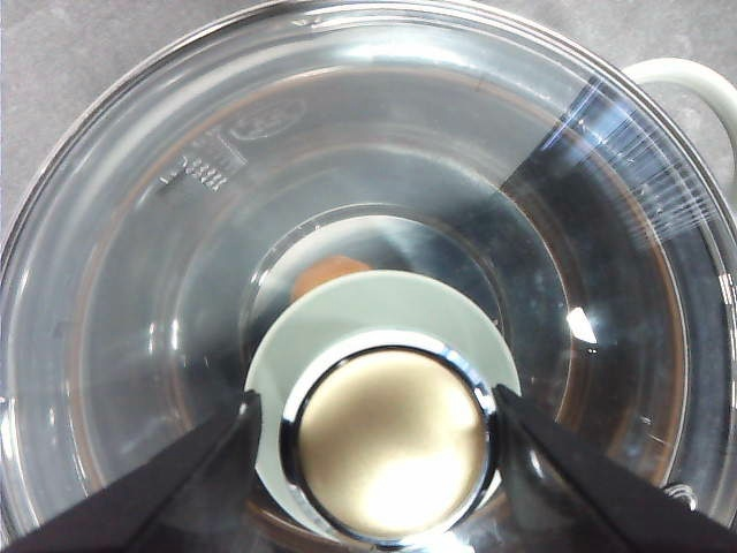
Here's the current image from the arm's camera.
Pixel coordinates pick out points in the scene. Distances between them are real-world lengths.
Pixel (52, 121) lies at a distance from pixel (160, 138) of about 18.0 cm.
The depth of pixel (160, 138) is 16.5 cm.
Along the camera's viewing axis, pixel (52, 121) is 29.6 cm out.
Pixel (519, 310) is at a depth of 26.4 cm.
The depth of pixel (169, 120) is 16.1 cm.
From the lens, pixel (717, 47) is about 31.0 cm away.
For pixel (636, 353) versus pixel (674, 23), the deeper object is pixel (674, 23).
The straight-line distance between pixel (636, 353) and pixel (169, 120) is 18.5 cm.
